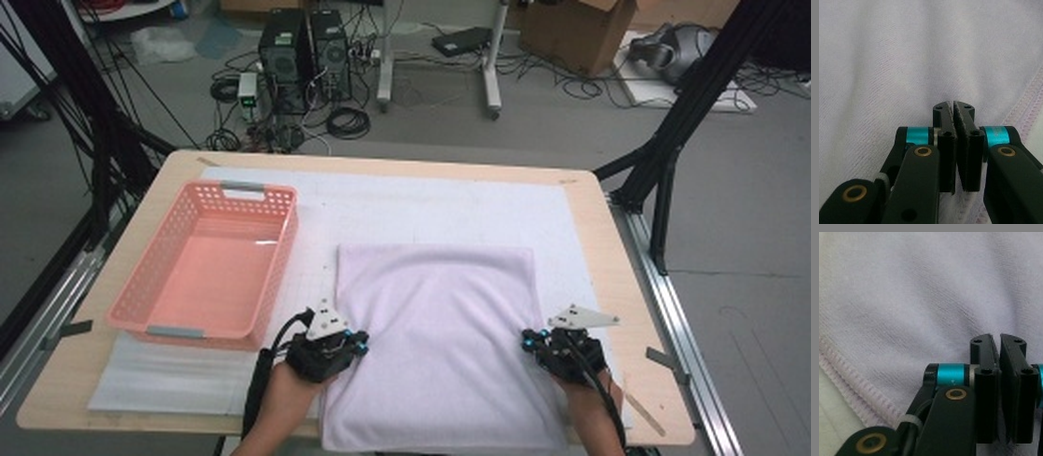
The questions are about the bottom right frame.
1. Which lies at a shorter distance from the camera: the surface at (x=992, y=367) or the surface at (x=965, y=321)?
The surface at (x=992, y=367)
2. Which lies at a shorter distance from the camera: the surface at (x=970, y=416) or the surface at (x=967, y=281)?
The surface at (x=970, y=416)
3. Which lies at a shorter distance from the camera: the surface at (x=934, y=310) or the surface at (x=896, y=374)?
The surface at (x=896, y=374)
